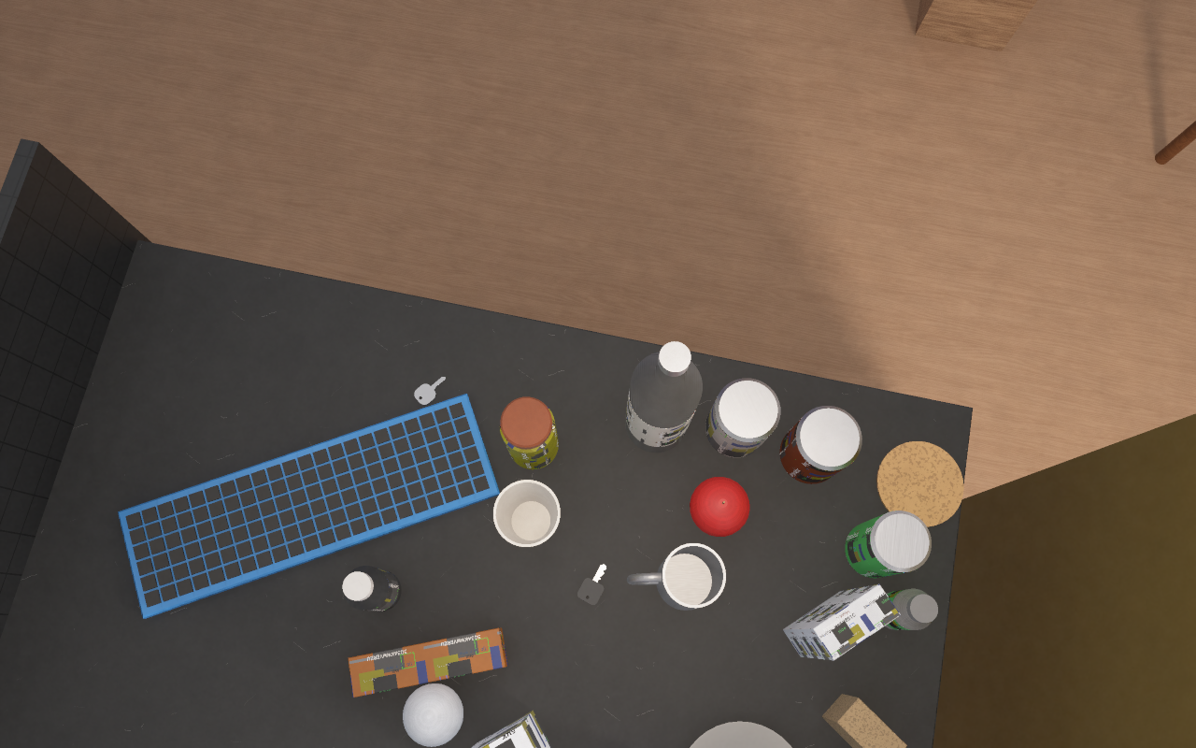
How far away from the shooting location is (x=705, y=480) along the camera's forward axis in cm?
118.2

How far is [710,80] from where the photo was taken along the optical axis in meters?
2.203

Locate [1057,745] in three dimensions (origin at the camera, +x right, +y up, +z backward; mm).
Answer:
(588, -476, -1292)

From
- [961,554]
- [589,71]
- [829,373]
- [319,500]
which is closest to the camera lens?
[319,500]

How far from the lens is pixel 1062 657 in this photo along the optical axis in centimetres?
132.5

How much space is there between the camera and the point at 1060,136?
217.3 cm

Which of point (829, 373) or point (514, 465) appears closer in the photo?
point (514, 465)

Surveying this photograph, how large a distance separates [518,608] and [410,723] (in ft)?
0.574

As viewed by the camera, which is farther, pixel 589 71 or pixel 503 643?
pixel 589 71

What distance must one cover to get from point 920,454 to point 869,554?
0.186m

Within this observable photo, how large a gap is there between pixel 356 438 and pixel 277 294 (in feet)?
0.722

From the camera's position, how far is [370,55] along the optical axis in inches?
87.21

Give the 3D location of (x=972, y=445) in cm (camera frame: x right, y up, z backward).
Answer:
(74.3, -14.2, -200.3)

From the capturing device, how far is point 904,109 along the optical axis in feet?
7.177

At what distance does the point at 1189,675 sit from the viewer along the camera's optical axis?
103.9 centimetres

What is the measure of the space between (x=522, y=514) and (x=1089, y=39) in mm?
1807

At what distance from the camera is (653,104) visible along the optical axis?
2.188m
